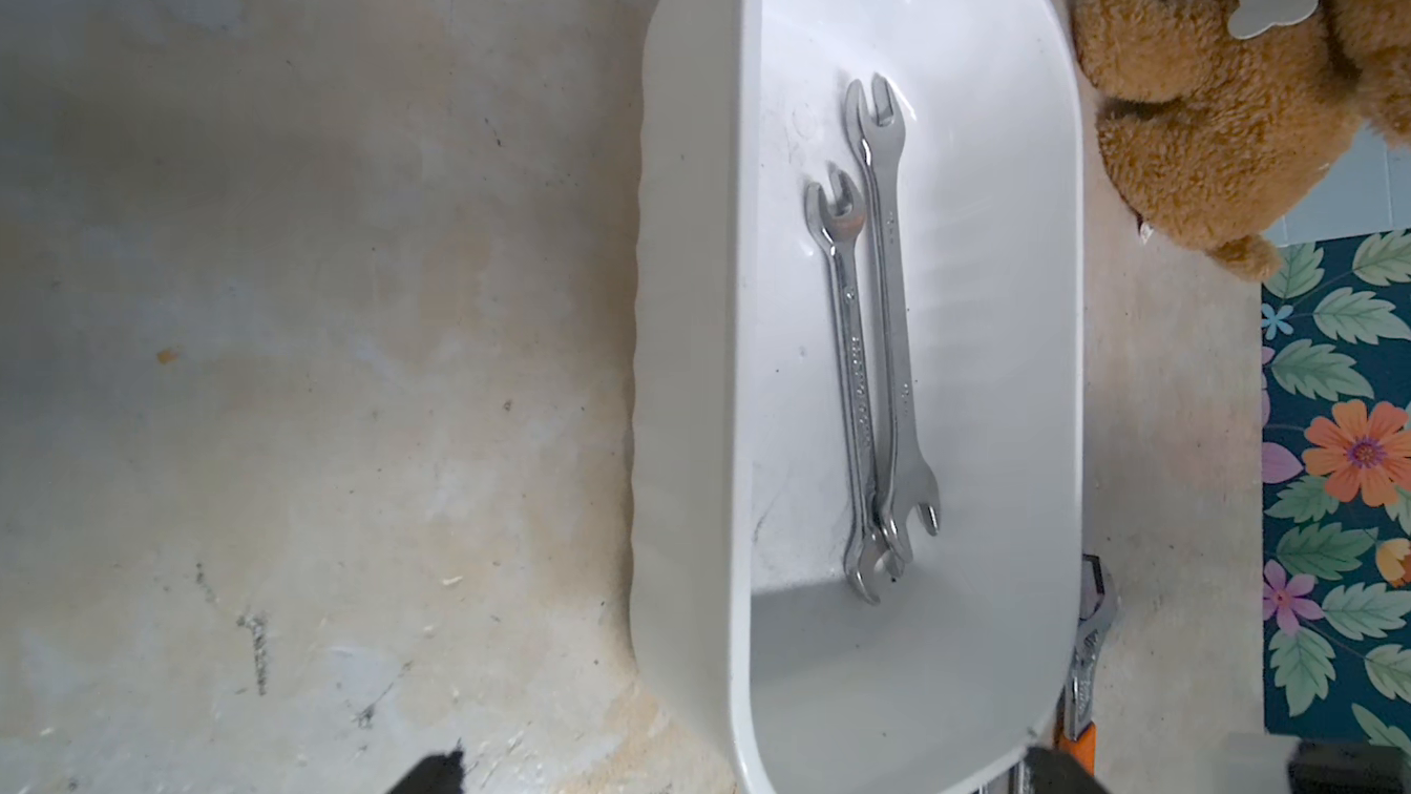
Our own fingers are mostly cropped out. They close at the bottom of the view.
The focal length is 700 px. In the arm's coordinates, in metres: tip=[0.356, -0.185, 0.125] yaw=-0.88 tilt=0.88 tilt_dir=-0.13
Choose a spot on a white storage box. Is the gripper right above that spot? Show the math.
White storage box: at (865, 710)
Spot straight below the gripper: (479, 630)
Error right in the image ≈ 0.114 m
Error up in the image ≈ -0.036 m
Image right, in the arm's axes = (cos(yaw), sin(yaw)) = (cos(-0.88), sin(-0.88)) = (0.637, -0.771)
Image up, in the arm's axes = (-sin(yaw), cos(yaw)) = (0.771, 0.637)
Move = error right · image right + error up · image up = 0.114 · (0.637, -0.771) + (-0.036) · (0.771, 0.637) = (0.045, -0.111) m
New position = tip + move = (0.356, -0.185) + (0.045, -0.111) = (0.401, -0.296) m
Length of the move = √(0.045² + (-0.111)²) = 0.120 m
Lined up (within 0.02 m)? 0.120 ≥ 0.02, so no
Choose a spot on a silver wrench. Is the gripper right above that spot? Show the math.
Silver wrench: at (907, 486)
Spot straight below the gripper: (479, 630)
Error right in the image ≈ 0.153 m
Error up in the image ≈ 0.029 m
Image right, in the arm's axes = (cos(yaw), sin(yaw)) = (cos(-0.88), sin(-0.88)) = (0.637, -0.771)
Image up, in the arm's axes = (-sin(yaw), cos(yaw)) = (0.771, 0.637)
Move = error right · image right + error up · image up = 0.153 · (0.637, -0.771) + 0.029 · (0.771, 0.637) = (0.120, -0.099) m
New position = tip + move = (0.356, -0.185) + (0.120, -0.099) = (0.476, -0.284) m
Length of the move = √(0.120² + (-0.099)²) = 0.156 m
Lined up (within 0.02 m)? 0.156 ≥ 0.02, so no
